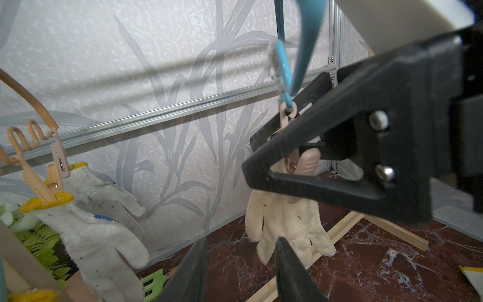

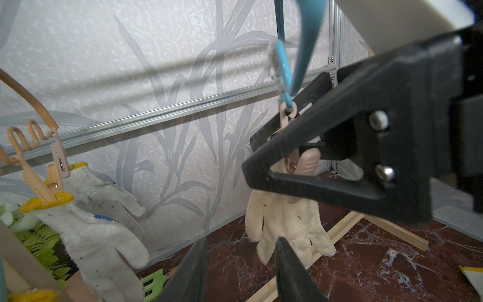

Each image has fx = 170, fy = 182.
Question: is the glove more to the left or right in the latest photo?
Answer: left

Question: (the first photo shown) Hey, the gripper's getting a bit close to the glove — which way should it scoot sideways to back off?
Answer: right

